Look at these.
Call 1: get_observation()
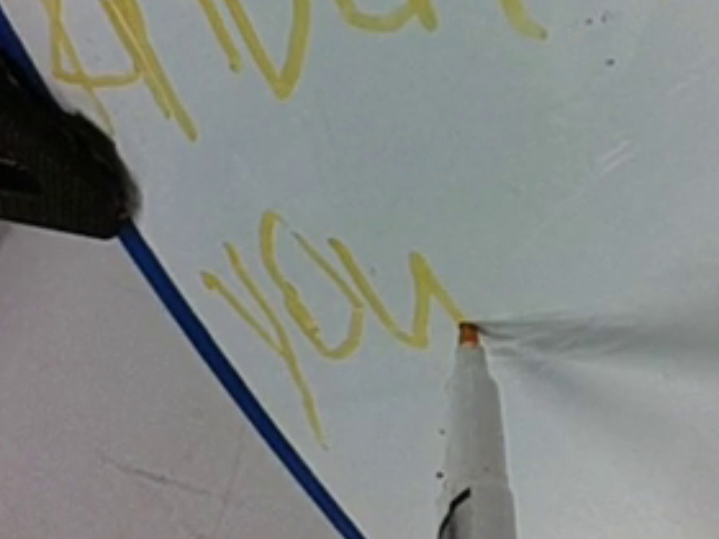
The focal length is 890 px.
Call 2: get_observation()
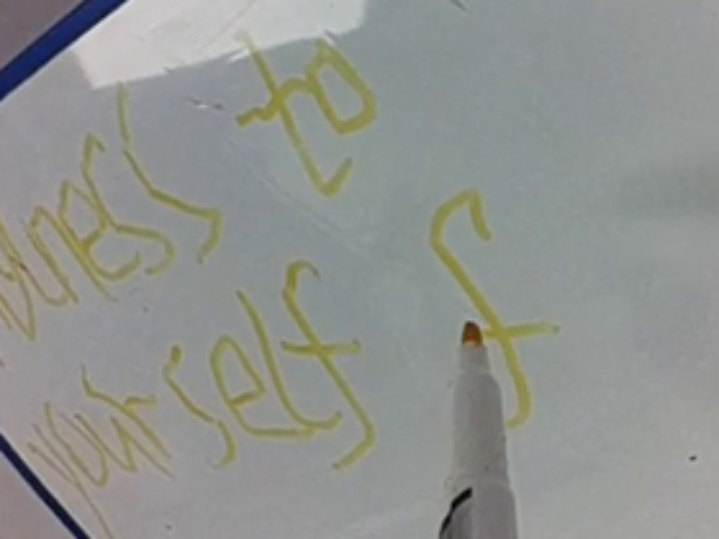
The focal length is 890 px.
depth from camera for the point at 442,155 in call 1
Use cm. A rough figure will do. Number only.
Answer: 12
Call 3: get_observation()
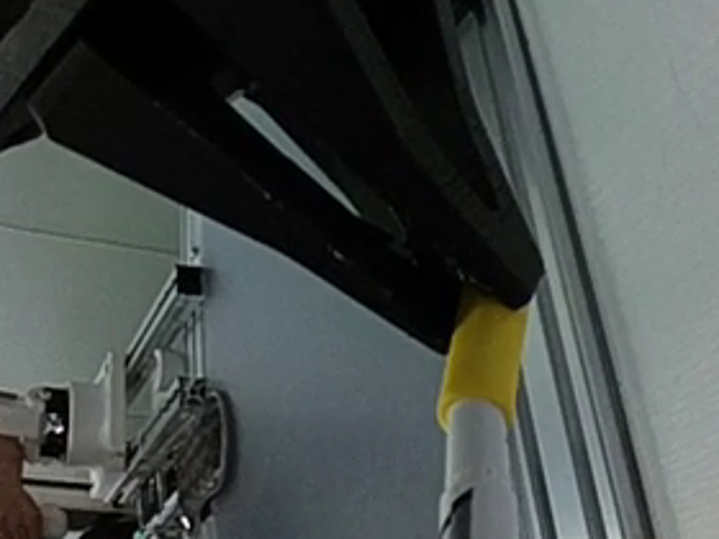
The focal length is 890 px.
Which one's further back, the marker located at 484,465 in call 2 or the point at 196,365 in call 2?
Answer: point at 196,365 in call 2
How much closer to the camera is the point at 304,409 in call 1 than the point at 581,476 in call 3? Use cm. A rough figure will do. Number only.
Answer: 16
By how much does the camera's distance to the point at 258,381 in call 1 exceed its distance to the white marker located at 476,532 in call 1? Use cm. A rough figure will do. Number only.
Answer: 7
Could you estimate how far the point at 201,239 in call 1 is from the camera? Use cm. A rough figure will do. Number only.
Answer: 16
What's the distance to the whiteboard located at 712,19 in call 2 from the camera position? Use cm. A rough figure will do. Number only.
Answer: 14
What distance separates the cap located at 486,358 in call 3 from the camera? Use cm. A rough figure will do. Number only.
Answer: 13
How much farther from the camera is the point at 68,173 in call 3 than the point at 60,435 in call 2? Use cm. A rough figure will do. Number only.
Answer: 147
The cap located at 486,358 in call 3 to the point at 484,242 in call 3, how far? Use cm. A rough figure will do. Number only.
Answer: 2
